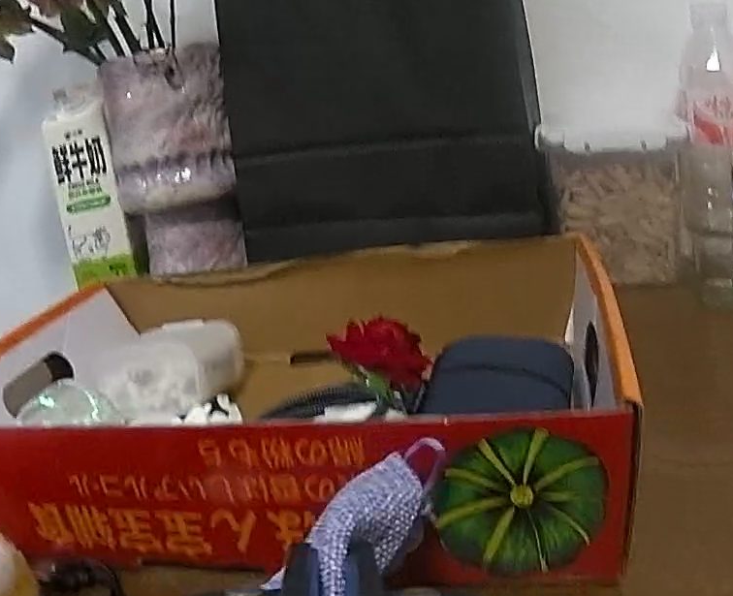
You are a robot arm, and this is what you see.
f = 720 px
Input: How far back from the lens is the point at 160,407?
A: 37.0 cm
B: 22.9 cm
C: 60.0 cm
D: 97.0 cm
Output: A
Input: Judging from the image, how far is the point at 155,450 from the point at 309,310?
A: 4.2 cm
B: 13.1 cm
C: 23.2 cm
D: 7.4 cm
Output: C
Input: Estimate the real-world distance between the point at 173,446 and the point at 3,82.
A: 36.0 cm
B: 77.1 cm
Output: B
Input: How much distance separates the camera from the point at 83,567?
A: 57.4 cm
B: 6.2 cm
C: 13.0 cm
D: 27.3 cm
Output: D
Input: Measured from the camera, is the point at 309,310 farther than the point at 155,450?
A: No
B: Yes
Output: B
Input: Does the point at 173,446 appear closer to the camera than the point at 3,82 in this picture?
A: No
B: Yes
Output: B
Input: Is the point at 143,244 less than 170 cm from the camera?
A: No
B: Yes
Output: B
